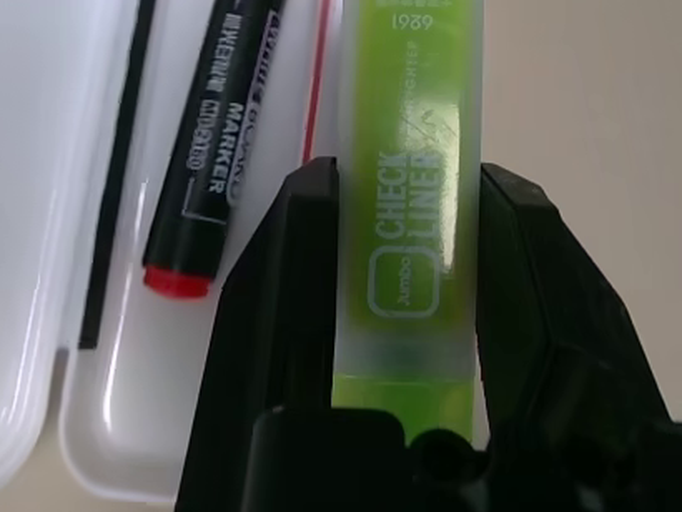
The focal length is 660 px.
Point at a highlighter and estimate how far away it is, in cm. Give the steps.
Location: (411, 148)
Opposite edges: (341, 180), (478, 183)
Span in the image = sqrt((478 - 341)**2 + (183 - 180)**2) = 137 px
Actual span ~ 2.2 cm
Distance from the camera = focal length * actual span / span in the image = 660 * 2.2 / 137 = 10.6 cm
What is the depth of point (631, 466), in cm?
6.1
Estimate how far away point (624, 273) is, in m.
0.159
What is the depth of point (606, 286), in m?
0.086
